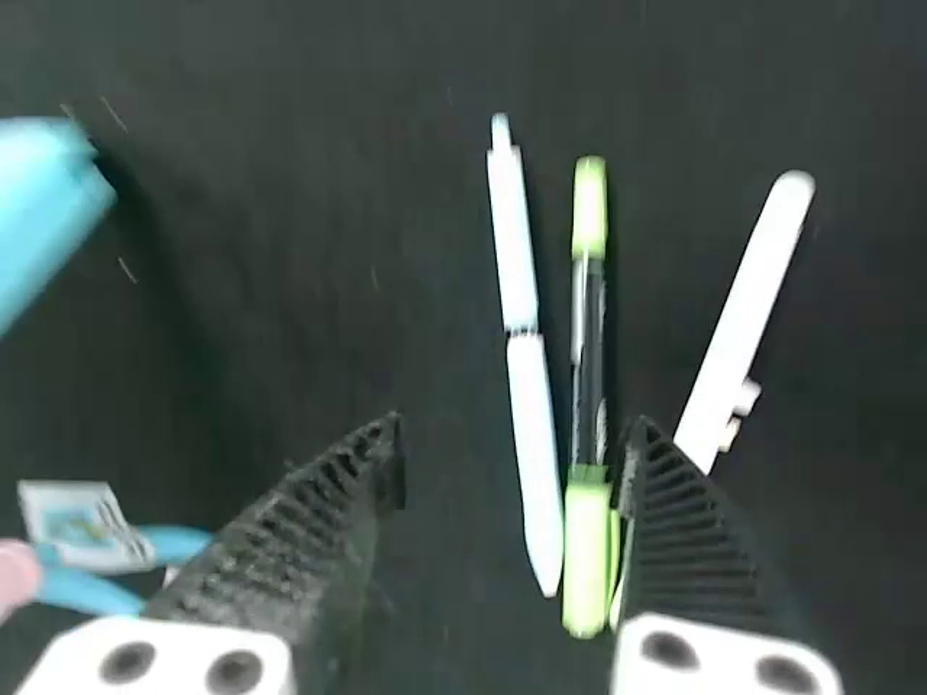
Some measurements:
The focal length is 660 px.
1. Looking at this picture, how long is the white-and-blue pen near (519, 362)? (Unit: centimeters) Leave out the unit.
14.8
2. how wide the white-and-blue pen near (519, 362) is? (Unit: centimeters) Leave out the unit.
1.2
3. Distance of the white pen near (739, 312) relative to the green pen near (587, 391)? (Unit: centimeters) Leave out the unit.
4.9
